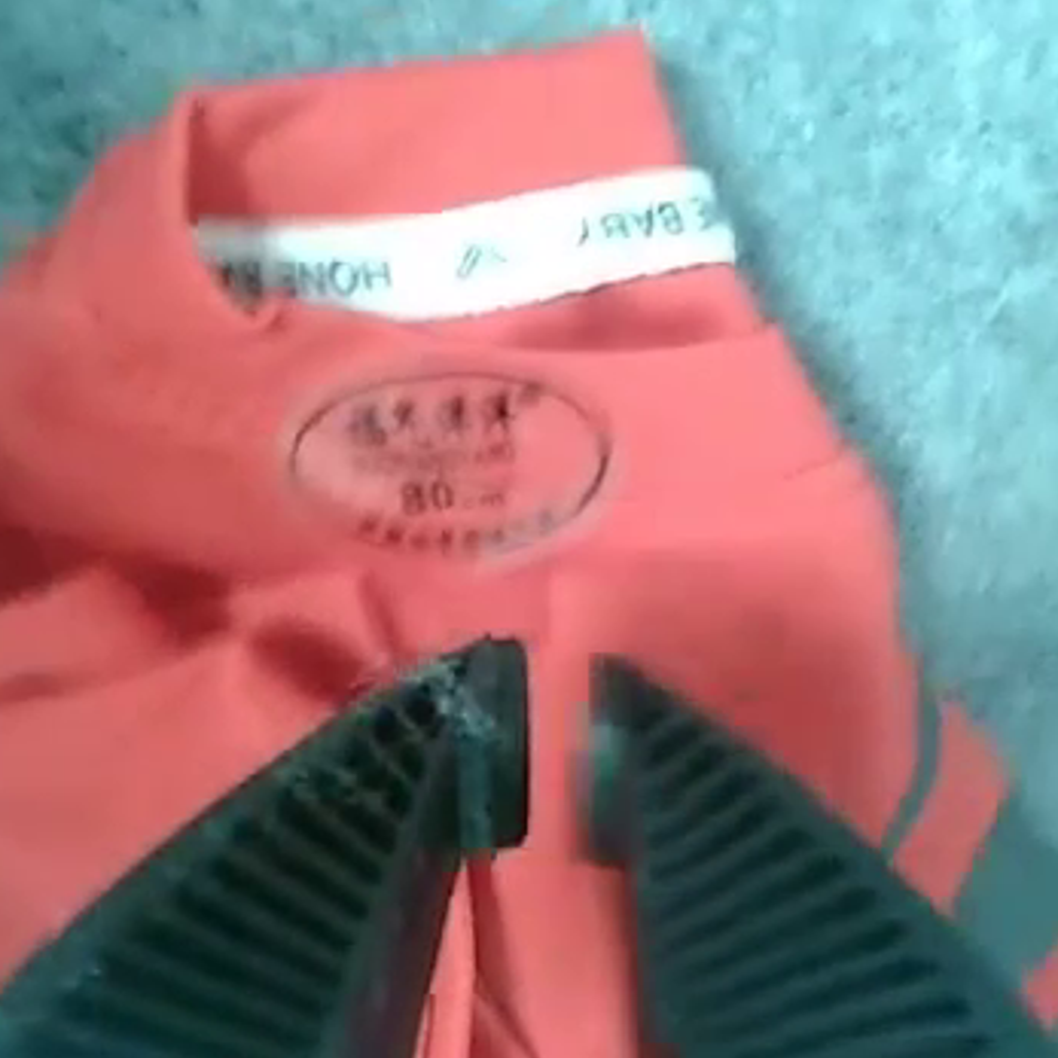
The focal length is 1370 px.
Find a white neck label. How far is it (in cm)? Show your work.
Pixel: (583, 236)
Endpoints: (225, 278), (728, 225)
Apparent size = √((728 - 225)² + (278 - 225)²) = 506 px
Real size ≈ 5.3 cm
Depth = focal length · real size / apparent size = 1370 · 5.3 / 506 = 14.3 cm
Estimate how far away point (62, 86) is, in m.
0.15
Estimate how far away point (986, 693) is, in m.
0.18
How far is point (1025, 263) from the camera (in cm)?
16.8
